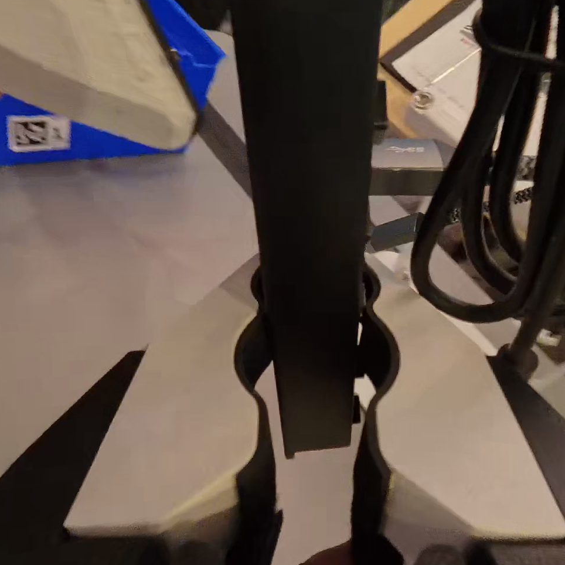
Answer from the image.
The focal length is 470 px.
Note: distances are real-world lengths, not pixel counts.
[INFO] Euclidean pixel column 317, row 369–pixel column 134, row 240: 11.7 inches.
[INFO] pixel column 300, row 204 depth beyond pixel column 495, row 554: 0.9 inches.
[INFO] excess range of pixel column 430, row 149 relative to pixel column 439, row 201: 4.1 inches.
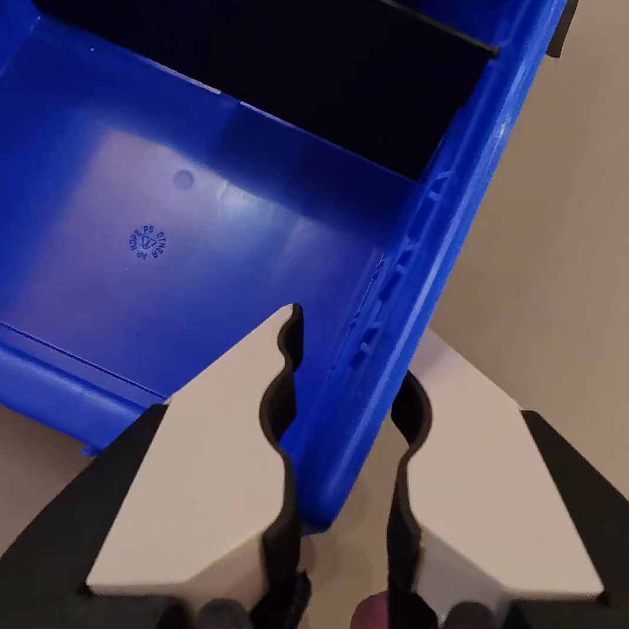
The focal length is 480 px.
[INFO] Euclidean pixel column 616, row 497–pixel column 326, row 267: 5.8 inches.
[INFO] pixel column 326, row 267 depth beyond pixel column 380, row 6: 2.3 inches.
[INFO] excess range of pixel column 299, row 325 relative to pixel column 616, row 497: 2.3 inches.
